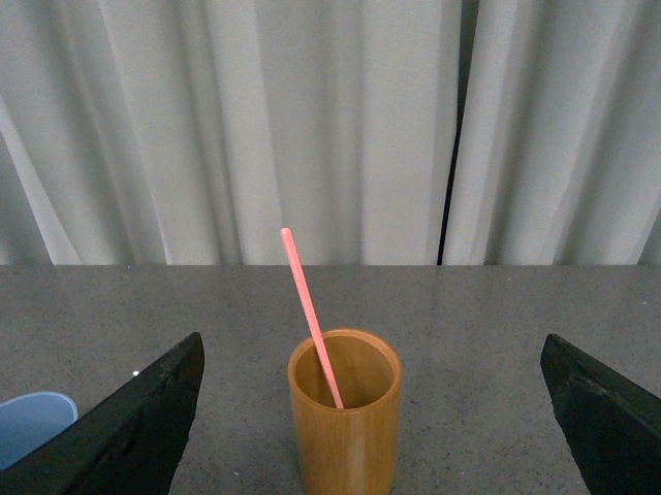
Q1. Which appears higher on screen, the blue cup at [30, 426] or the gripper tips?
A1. The gripper tips

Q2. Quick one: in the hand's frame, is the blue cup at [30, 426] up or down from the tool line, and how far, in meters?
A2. Down by 0.199 meters

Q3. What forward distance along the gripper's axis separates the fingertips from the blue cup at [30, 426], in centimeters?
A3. About 12.5 centimeters

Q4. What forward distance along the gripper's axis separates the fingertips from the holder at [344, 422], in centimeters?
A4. About 9.9 centimeters

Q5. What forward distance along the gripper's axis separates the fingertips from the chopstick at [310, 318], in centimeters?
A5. About 17.1 centimeters

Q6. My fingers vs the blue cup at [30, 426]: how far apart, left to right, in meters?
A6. Left by 0.236 meters

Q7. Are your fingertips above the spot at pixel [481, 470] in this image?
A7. Yes

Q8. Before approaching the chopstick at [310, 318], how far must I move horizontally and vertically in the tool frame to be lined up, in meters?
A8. Left by 0.024 meters; down by 0.131 meters

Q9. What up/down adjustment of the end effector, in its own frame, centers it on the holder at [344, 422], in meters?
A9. Down by 0.158 meters

